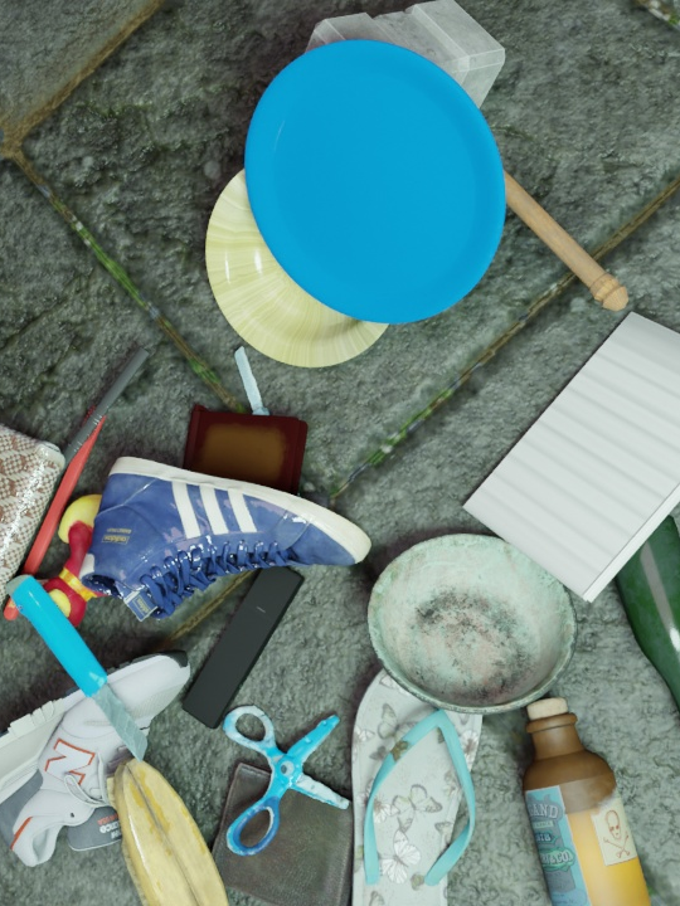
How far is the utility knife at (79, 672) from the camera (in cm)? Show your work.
Edge pixels: (15, 578), (147, 749)
Actual size parallel to the image plane ≈ 17.5 cm
Apparent size = √((147 - 15)² + (749 - 578)²) = 216 px
Focal length ≈ 1160 px
Depth = focal length · actual size / apparent size = 1160 · 17.5 / 216 = 94.0 cm
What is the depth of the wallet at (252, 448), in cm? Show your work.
Edge pixels: (186, 437), (303, 457)
Actual size parallel to the image plane ≈ 10.4 cm
Apparent size = √((303 - 186)² + (457 - 437)²) = 119 px
Depth = focal length · actual size / apparent size = 1160 · 10.4 / 119 = 101.4 cm
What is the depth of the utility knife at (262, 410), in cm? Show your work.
Edge pixels: (234, 354), (298, 474)
Actual size parallel to the image plane ≈ 12.0 cm
Apparent size = √((298 - 234)² + (474 - 354)²) = 136 px
Depth = focal length · actual size / apparent size = 1160 · 12.0 / 136 = 102.4 cm
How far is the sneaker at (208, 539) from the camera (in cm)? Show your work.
Edge pixels: (99, 504), (362, 561)
Actual size parallel to the image plane ≈ 21.9 cm
Apparent size = √((362 - 99)² + (561 - 504)²) = 269 px
Depth = focal length · actual size / apparent size = 1160 · 21.9 / 269 = 94.4 cm
